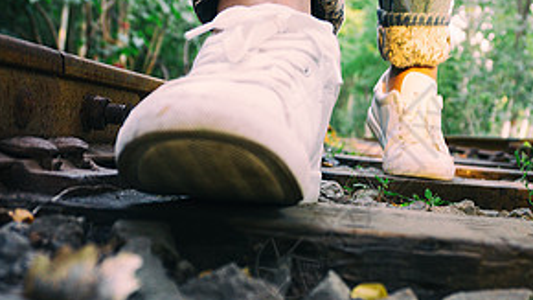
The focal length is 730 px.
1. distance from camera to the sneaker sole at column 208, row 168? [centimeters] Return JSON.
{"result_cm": 41.6}
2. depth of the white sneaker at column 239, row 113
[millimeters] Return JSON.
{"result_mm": 398}
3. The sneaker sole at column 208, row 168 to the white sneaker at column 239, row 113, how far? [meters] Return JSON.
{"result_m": 0.040}
